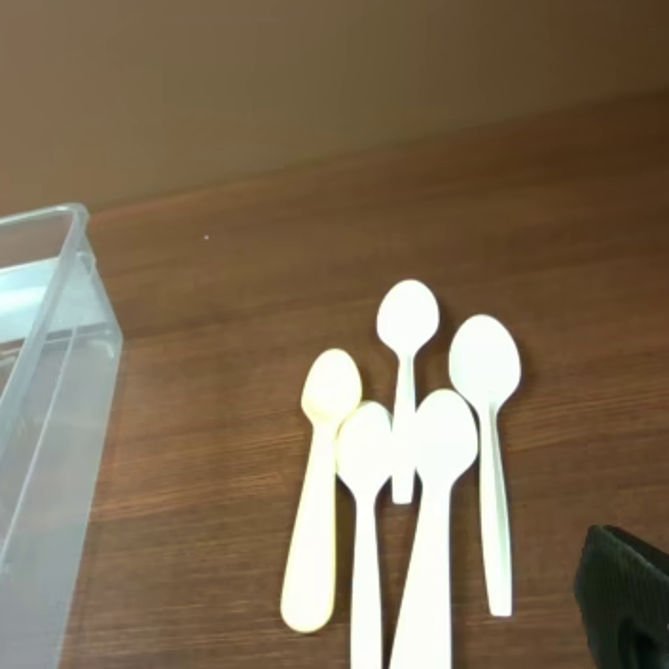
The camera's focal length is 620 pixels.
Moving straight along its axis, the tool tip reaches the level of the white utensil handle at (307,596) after 0.113 m.
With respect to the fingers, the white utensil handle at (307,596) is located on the right.
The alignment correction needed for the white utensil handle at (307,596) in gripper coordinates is 0.011 m to the right and 0.137 m down.
